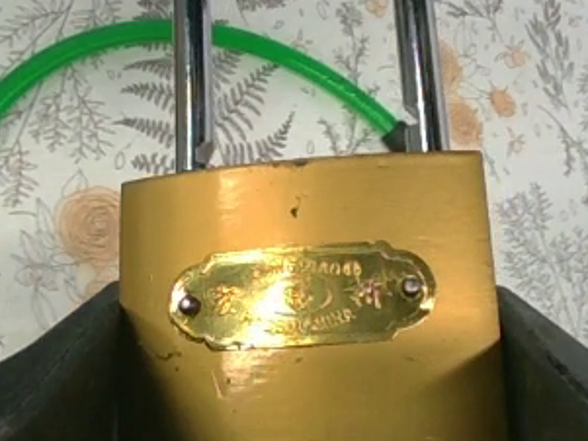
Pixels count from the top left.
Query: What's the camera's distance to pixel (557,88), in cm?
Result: About 57.0 centimetres
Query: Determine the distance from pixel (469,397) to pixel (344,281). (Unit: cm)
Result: About 2.4 centimetres
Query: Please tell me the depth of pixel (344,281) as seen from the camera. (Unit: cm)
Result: About 12.1 centimetres
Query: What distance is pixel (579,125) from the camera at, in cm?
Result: About 57.2 centimetres
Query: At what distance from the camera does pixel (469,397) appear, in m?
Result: About 0.118 metres
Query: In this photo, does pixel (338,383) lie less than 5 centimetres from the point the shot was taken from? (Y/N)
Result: N
